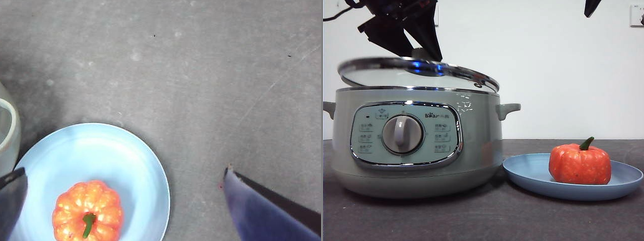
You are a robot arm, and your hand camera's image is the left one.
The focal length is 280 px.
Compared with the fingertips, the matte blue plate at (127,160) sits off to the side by 3 mm to the right.
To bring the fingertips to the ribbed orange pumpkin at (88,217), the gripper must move 39 mm to the left, 129 mm down and 123 mm forward.
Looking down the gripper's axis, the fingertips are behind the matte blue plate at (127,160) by 220 mm.
